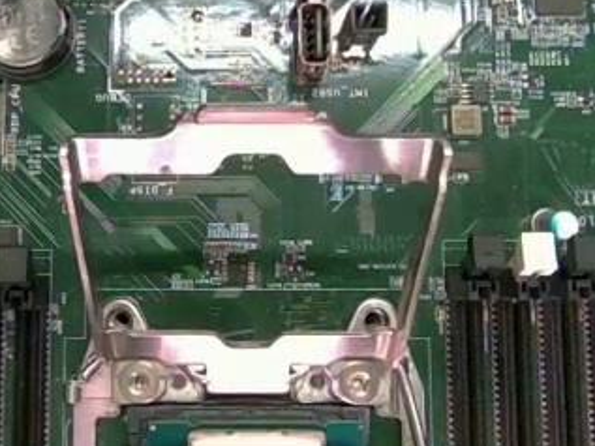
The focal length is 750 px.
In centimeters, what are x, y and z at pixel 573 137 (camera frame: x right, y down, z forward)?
(6.1, -1.9, 17.4)

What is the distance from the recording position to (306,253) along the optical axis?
0.167 m

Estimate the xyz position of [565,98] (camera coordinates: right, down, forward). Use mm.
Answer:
(60, -28, 175)

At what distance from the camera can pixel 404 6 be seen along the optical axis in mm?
173

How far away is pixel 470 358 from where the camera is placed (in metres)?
0.167

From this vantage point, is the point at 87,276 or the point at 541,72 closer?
the point at 87,276

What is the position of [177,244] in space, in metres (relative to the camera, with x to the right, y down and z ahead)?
(-0.027, 0.005, 0.165)

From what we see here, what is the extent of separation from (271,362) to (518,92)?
82 millimetres

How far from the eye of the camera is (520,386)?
0.545 ft

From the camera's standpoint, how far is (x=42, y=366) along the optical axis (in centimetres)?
15.8

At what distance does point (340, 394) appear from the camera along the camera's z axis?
16.1 centimetres

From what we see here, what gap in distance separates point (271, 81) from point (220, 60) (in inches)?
0.49

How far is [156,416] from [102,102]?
7.0 cm

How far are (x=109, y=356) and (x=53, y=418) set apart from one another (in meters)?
0.019

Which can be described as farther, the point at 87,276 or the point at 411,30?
the point at 411,30

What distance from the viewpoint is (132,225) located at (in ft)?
0.537

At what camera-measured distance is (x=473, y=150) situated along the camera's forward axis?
0.564ft

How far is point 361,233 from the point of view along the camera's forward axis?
169 mm

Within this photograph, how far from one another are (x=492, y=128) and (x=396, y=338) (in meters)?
0.053

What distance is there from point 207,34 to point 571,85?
0.083 meters
